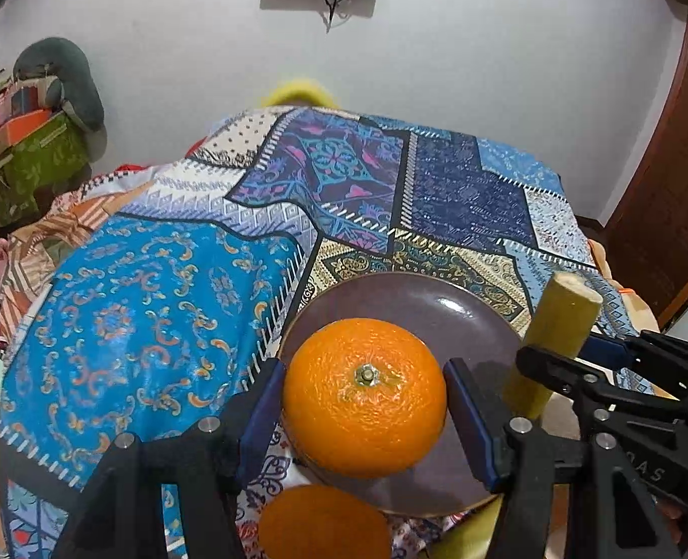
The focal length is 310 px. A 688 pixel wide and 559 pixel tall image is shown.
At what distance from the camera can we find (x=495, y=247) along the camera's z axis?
359mm

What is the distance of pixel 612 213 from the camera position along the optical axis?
151.2 centimetres

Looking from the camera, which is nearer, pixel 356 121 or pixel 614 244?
pixel 356 121

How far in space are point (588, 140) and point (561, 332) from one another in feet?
6.106

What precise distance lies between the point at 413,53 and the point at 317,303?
1.172 m

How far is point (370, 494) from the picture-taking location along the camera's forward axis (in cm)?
14.2

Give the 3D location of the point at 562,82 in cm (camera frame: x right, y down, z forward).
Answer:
(102.4, -96.3, 98.1)

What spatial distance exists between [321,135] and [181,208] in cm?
22.3

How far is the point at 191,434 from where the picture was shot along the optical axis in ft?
0.227

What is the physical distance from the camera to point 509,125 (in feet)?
3.864

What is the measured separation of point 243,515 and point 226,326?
130 mm

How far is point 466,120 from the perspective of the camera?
3.825 feet

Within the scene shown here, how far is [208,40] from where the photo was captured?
31.67 inches

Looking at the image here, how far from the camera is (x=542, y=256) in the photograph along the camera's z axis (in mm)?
366

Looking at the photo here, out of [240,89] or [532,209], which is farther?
[240,89]

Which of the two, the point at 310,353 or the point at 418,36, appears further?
the point at 418,36

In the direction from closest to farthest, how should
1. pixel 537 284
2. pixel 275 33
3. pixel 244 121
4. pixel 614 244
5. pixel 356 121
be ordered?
pixel 537 284 → pixel 244 121 → pixel 356 121 → pixel 275 33 → pixel 614 244

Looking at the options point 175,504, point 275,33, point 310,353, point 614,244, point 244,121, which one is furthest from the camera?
point 614,244

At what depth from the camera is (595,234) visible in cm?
164.3

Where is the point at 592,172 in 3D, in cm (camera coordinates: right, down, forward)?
(153.5, -68.3, 138.2)

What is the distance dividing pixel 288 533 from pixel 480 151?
573mm

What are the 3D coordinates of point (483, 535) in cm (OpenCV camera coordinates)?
(7.1, 13.6, 10.9)

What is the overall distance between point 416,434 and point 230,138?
41.4 centimetres
